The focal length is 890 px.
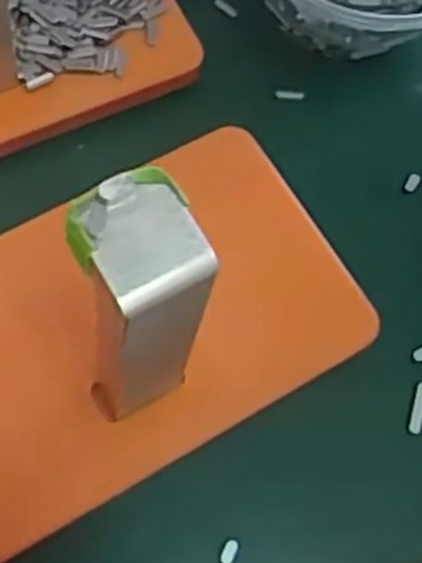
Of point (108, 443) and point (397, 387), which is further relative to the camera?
point (397, 387)

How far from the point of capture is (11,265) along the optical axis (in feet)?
1.020

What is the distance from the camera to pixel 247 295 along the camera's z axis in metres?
0.317

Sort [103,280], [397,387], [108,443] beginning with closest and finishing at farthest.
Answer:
[103,280], [108,443], [397,387]

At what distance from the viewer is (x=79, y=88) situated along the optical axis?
1.116 feet

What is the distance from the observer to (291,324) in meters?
0.315

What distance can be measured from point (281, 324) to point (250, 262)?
24 millimetres

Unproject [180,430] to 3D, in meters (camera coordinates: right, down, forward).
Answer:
(-0.010, 0.049, 0.304)

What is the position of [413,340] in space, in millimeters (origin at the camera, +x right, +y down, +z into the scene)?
(74, 21, 336)

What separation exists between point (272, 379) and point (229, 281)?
37 mm

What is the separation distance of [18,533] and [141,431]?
5.0 cm

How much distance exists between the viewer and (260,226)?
0.325 m

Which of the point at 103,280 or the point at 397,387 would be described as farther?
the point at 397,387

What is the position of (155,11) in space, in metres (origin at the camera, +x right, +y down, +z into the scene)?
(-0.023, -0.110, 0.355)

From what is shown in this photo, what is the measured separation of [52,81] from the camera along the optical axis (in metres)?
0.340

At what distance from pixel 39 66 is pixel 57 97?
15 mm

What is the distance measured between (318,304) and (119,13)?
5.59 inches

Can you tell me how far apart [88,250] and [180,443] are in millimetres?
121

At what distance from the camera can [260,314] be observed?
31.6 centimetres

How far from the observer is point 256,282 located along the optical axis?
0.318 meters

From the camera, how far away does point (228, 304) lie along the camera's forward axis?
12.43 inches

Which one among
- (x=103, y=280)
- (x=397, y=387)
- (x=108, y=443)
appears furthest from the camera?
(x=397, y=387)

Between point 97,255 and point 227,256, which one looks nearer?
point 97,255
